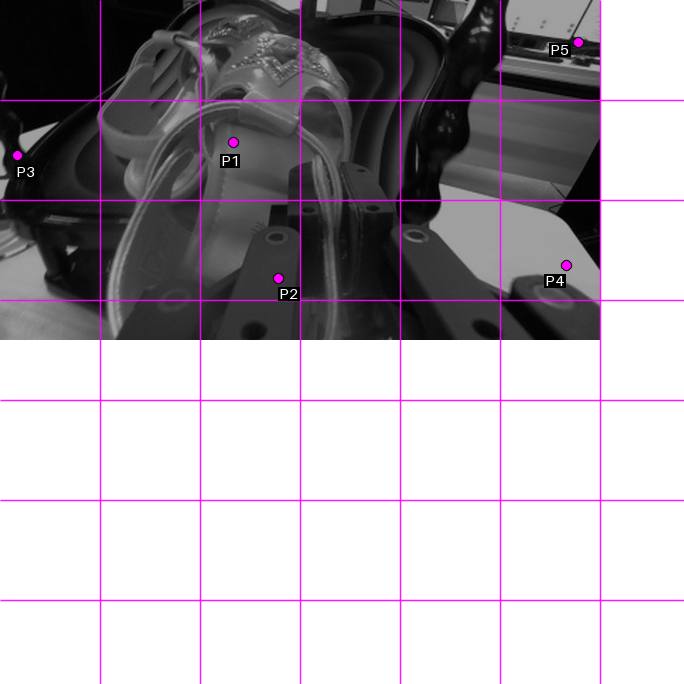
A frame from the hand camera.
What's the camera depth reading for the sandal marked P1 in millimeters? around 121 mm
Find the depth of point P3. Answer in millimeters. around 198 mm
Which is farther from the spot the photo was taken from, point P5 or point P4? point P5
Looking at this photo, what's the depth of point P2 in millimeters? around 58 mm
